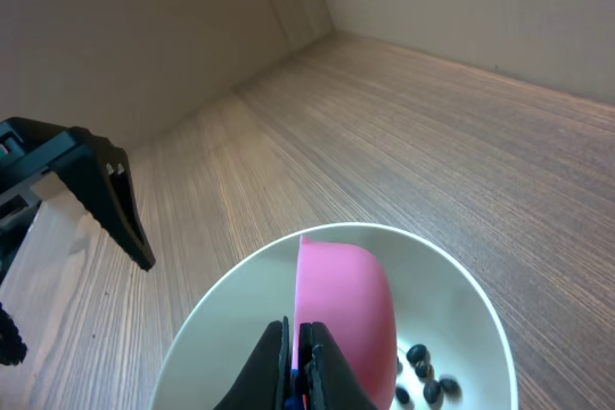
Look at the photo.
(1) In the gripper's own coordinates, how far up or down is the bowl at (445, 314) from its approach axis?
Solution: down by 5.9 centimetres
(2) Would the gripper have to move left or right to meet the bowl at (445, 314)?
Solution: right
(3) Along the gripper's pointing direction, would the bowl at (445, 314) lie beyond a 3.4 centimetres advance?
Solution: yes
